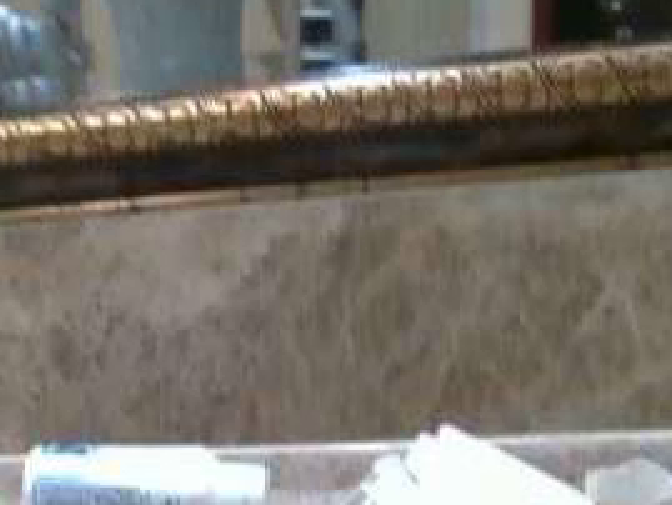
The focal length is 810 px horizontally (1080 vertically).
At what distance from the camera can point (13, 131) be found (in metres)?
0.490

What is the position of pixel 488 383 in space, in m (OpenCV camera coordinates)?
(0.091, 0.062, 0.535)

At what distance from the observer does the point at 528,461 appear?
519 mm

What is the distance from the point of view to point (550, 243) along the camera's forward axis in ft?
1.721

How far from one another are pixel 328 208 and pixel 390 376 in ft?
0.295

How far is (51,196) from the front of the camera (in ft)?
1.666

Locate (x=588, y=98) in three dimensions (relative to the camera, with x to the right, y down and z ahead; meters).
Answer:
(0.138, -0.064, 0.501)

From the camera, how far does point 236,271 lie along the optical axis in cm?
52.0

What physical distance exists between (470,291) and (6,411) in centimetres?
31.2

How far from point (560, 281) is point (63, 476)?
0.309 meters

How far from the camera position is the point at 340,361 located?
20.86 inches

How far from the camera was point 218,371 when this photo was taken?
528mm

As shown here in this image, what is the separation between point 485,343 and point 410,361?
1.80 inches

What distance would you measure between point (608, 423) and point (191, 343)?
0.261 metres

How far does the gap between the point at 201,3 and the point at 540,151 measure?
878 millimetres

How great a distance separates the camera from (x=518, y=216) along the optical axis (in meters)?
0.522

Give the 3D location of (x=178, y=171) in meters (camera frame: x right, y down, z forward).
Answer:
(-0.100, -0.038, 0.506)

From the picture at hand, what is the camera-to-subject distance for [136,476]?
429mm
